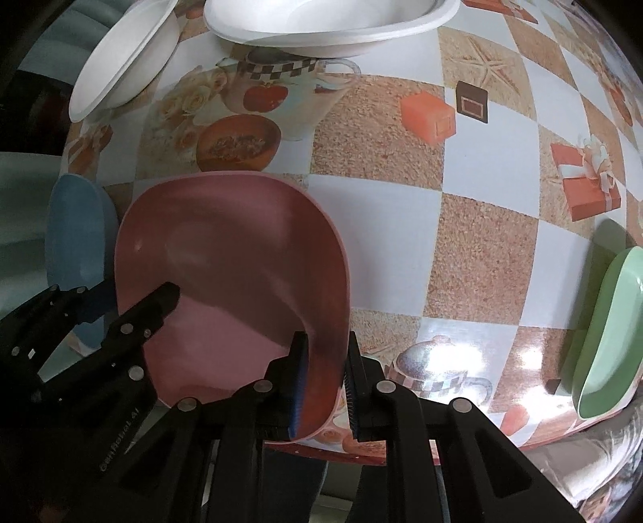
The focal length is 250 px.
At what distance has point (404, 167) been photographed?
13.3 centimetres

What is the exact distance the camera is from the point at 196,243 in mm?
133

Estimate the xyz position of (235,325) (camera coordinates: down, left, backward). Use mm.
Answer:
(30, 52, -141)

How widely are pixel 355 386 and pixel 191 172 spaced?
0.536 feet

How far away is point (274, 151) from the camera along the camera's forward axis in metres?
0.139

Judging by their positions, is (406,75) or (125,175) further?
(125,175)

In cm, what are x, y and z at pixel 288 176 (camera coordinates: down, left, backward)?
(-5.9, 2.0, -14.0)

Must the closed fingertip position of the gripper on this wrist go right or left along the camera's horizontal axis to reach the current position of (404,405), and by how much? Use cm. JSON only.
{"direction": "right", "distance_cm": 2.3}

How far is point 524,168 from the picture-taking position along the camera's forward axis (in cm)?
12.2

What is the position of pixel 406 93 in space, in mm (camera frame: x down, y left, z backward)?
(-119, -55, -126)

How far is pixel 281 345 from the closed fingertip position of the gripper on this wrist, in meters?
0.027

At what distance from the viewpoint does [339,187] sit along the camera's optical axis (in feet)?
0.452

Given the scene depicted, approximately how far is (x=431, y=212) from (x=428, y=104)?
0.076 m

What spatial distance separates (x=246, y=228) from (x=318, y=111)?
0.286 ft

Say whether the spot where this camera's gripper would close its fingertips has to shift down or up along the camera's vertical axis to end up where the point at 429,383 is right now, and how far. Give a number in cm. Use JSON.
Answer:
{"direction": "down", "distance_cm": 3.7}

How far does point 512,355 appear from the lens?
138 mm

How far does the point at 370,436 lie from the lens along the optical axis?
6.4cm

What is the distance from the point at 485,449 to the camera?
48 mm

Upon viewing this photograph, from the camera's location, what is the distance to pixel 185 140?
14.2 centimetres

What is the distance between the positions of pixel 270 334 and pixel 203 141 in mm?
139

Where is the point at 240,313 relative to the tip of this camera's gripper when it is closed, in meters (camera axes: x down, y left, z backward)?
(-0.014, 0.049, -0.010)

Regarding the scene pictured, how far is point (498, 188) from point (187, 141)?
8.55 inches

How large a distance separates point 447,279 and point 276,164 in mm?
125
